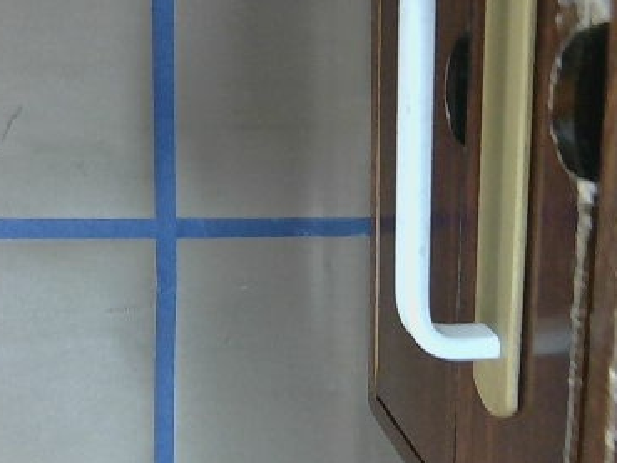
Question: From where the camera sits, does the spot at pixel x=370, y=146 lie nearer than the spot at pixel x=529, y=273?
Answer: no

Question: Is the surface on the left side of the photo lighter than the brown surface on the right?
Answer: Yes

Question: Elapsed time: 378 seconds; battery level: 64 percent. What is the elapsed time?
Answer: 378 seconds

Question: I'd like the distance from the camera to the white handle near x=412, y=111. (in cm)
Answer: The distance from the camera to the white handle near x=412, y=111 is 23.1 cm.

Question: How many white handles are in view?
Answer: One

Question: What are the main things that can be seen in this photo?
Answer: White handle, beige strip, brown wooden piece, blue lines, grey surface

Question: Estimate how far from the lens the spot at pixel x=489, y=244 is. (in cm)
Answer: The range from the camera to the spot at pixel x=489, y=244 is 25.3 cm.

Question: Is the spot at pixel x=564, y=450 nearer to the camera than the spot at pixel x=126, y=151, or the other way round?
Answer: Between the spot at pixel x=126, y=151 and the spot at pixel x=564, y=450, the one closer to the camera is the spot at pixel x=564, y=450.

